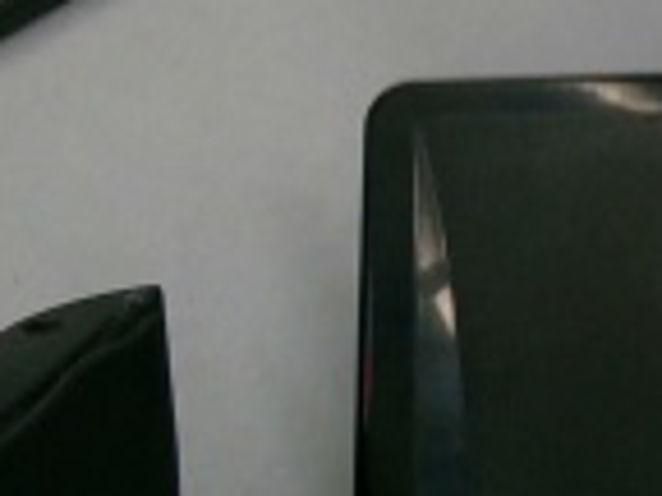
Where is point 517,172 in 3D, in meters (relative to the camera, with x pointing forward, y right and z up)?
(0.115, 0.022, 0.009)

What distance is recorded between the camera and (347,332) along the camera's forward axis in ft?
0.462

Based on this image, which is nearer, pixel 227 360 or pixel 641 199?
pixel 641 199

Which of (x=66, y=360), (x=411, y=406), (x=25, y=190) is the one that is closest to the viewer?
(x=66, y=360)

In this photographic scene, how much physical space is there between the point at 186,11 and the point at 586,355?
0.295 feet

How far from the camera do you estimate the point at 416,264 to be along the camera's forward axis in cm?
11.4

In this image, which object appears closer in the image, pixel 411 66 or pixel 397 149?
pixel 397 149

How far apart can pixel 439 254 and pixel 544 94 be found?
24 mm

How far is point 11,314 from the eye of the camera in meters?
0.151

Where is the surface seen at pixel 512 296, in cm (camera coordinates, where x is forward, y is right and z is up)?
(11.0, 2.0, -0.5)

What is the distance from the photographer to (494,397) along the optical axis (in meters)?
0.107

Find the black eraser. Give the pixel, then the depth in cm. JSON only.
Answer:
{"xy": [576, 434], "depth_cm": 10.4}

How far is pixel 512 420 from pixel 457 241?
21 mm

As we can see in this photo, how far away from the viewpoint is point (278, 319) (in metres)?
0.143

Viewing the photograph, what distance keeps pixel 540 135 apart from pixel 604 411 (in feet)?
0.110

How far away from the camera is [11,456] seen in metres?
0.070

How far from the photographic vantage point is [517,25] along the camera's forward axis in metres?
0.153

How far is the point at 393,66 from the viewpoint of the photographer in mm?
154
